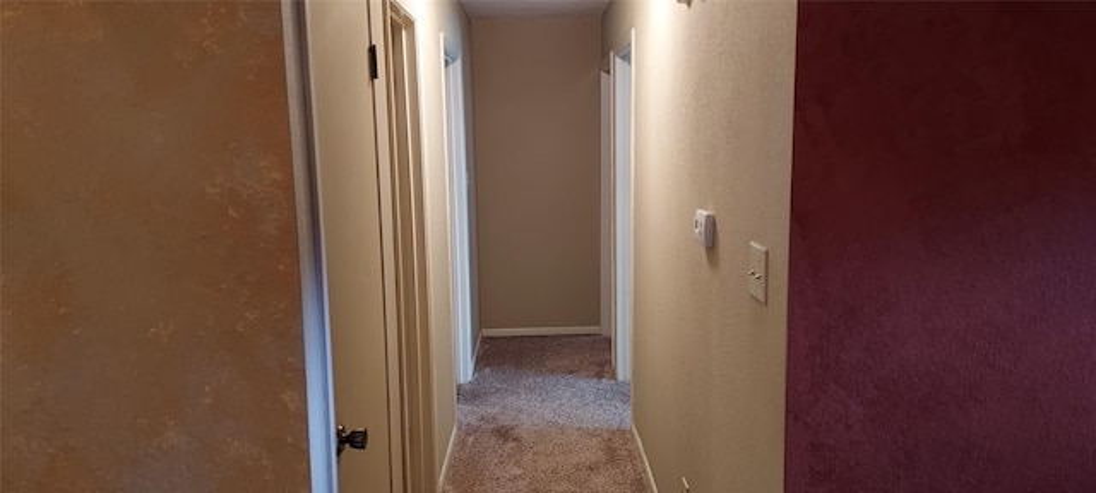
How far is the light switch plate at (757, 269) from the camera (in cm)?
142.3
